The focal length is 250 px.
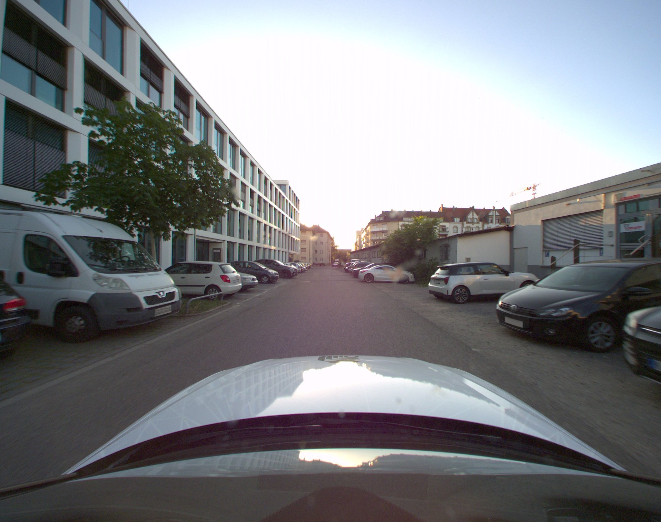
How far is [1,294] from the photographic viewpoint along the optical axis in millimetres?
3500

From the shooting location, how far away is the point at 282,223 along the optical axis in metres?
46.1

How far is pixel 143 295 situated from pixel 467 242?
1654 centimetres

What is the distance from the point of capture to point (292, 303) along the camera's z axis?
9.15 m

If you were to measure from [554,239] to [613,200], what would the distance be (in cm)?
312

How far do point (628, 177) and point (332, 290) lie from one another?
13.2 m

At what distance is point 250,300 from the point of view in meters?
9.90

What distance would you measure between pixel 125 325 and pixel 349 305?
19.3ft

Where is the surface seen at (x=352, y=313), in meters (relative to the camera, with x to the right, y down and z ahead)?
(0.64, 1.50, 7.29)

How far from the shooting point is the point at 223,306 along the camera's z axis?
830 cm

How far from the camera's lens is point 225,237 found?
24176 mm

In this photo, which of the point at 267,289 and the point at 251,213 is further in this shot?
the point at 251,213

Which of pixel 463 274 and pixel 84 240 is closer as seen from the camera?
pixel 84 240

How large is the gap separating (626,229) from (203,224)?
16.8 m

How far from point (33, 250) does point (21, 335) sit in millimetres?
2411

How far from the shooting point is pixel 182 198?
7759 millimetres

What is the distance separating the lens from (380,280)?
2024 centimetres

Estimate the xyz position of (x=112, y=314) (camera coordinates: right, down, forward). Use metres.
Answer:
(-4.09, 1.00, 4.79)

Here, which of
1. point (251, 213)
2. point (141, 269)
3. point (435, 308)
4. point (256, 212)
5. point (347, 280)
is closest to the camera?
point (141, 269)

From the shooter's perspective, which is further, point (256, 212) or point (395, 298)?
point (256, 212)

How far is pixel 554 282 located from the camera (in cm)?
526

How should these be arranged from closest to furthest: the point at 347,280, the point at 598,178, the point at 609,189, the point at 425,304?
the point at 425,304 → the point at 609,189 → the point at 598,178 → the point at 347,280

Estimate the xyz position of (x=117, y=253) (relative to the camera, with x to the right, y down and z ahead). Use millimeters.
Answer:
(-5567, -206, 6668)
